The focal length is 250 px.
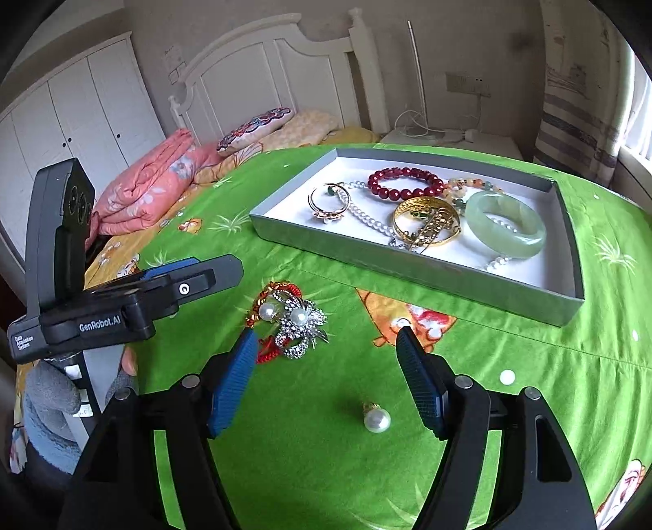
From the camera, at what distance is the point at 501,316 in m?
0.14

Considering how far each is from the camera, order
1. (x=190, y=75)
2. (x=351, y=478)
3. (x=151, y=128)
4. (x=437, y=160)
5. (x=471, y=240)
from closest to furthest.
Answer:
1. (x=351, y=478)
2. (x=471, y=240)
3. (x=437, y=160)
4. (x=190, y=75)
5. (x=151, y=128)

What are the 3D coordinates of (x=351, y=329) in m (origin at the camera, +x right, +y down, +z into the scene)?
(0.015, 0.039, 0.162)

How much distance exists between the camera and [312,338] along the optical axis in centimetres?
16.1

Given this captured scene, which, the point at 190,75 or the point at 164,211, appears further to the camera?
the point at 190,75

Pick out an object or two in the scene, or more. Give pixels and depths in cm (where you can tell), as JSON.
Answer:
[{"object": "dark red bead bracelet", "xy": [404, 184]}, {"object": "pearl strand", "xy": [361, 214]}, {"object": "gold bangle", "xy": [426, 222]}, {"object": "single loose pearl", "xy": [377, 420], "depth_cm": 10.8}, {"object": "grey tray", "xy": [416, 267], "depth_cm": 16.2}, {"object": "pale green bangle", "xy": [505, 224]}]

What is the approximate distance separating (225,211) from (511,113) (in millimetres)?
1023

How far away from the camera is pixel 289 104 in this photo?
1023 mm

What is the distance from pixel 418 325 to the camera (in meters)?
0.15

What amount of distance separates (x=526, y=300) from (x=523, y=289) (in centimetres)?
1.0

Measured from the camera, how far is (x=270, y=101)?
1.05m

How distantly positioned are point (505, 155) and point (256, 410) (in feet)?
2.87

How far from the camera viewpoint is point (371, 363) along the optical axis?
0.14m

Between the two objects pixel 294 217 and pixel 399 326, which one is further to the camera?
pixel 294 217

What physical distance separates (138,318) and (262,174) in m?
0.37

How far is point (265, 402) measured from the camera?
5.41 inches

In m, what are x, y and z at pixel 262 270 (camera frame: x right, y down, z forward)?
(-0.060, 0.001, 0.223)

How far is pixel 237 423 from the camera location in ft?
0.42
